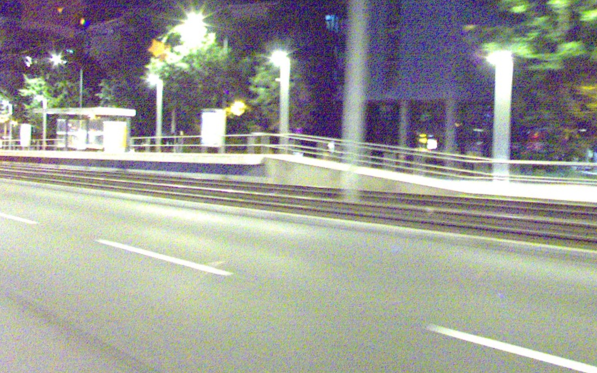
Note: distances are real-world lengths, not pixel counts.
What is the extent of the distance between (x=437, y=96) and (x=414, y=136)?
9.95 metres

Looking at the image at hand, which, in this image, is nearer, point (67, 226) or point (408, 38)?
point (67, 226)

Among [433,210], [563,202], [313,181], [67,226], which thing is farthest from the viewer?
[313,181]

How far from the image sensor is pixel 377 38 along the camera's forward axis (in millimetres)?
49449

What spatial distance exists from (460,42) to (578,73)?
731 inches

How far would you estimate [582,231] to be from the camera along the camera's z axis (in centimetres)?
853

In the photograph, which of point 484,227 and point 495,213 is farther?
point 495,213

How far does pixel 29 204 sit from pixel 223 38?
3424 centimetres

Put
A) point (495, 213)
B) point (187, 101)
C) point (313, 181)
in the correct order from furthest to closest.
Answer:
point (187, 101) > point (313, 181) > point (495, 213)

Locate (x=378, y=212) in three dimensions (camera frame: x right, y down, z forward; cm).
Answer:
(177, 54, 1148)

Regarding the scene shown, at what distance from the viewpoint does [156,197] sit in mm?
15173

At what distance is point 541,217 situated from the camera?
10.6m

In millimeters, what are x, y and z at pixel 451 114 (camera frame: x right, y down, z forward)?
(13417, -6079, 44635)

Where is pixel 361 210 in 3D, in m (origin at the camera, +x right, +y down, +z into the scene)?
(1.43, 0.52, 11.84)

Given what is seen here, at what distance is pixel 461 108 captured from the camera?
2142 inches

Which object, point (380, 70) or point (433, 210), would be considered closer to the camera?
point (433, 210)

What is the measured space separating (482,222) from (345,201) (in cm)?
523

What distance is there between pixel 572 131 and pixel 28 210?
2340 cm

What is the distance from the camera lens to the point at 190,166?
25.6 metres

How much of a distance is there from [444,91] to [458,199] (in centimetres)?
3267

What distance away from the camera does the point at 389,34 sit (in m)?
49.2

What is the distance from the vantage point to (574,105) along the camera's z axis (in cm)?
2395

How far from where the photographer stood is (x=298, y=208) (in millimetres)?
11149
